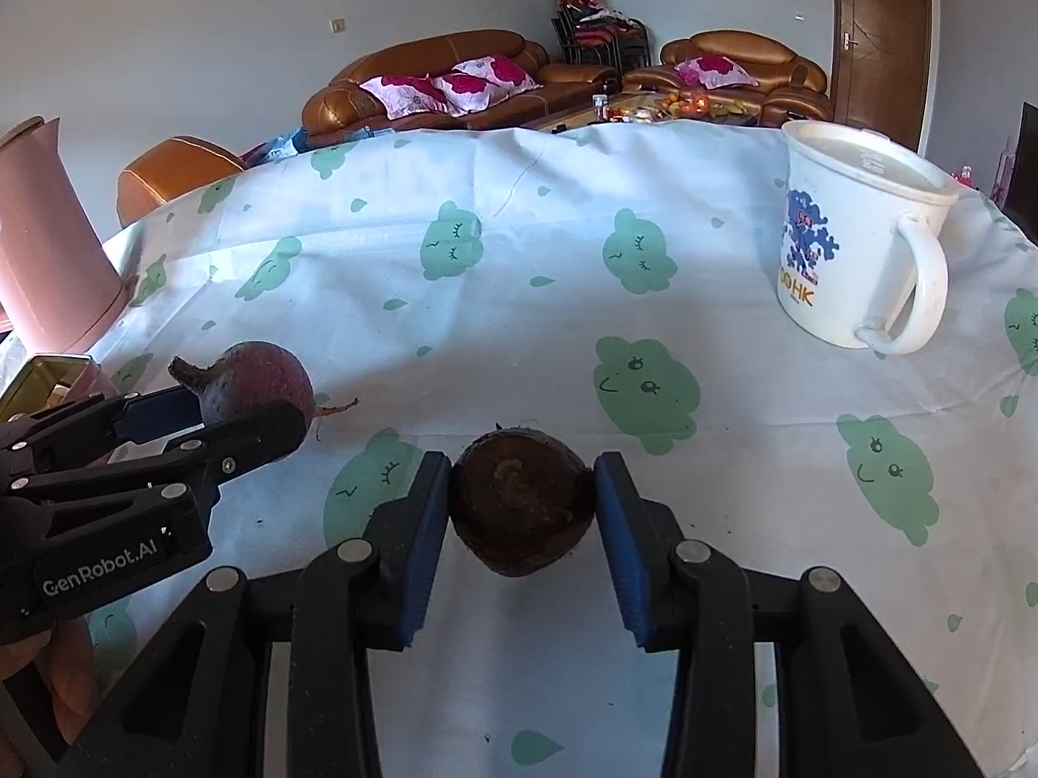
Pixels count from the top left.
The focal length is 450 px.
The distance from the camera to the smaller dark brown fruit at (x=521, y=508) comes out to 109 mm.
The breadth of the smaller dark brown fruit at (x=521, y=508) is about 39 mm.
The z-distance from the camera to the white cartoon mug at (x=857, y=241) is 155 mm.
From the white cartoon mug at (x=857, y=241) to the smaller dark brown fruit at (x=521, y=508) it is 178 mm.
